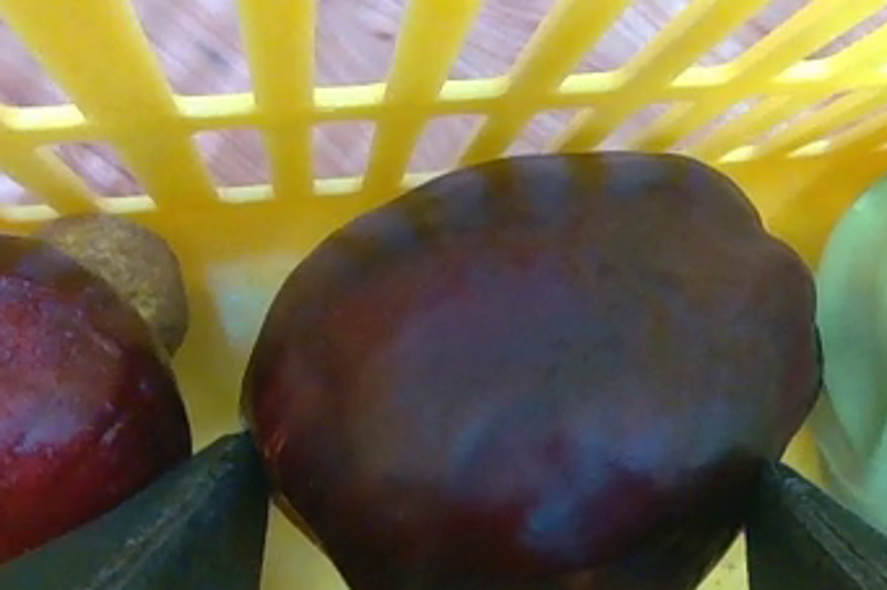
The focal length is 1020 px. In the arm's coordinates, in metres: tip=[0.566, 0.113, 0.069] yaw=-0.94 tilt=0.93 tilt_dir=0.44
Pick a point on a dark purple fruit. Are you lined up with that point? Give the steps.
Dark purple fruit: pixel (526, 388)
Spot straight below the gripper: (510, 478)
Error right in the picture ≈ -0.007 m
Error up in the picture ≈ 0.013 m
Picture right, in the arm's axes = (cos(yaw), sin(yaw)) = (cos(-0.94), sin(-0.94)) = (0.590, -0.808)
Picture up, in the arm's axes = (-sin(yaw), cos(yaw)) = (0.808, 0.590)
Move = error right × picture right + error up × picture up = -0.007 × (0.590, -0.808) + 0.013 × (0.808, 0.590) = (0.006, 0.013) m
Goal = tip + move = (0.566, 0.113) + (0.006, 0.013) = (0.572, 0.126) m
Length of the move = √(0.006² + 0.013²) = 0.014 m
Lined up (within 0.02 m)? 0.014 < 0.02, so yes
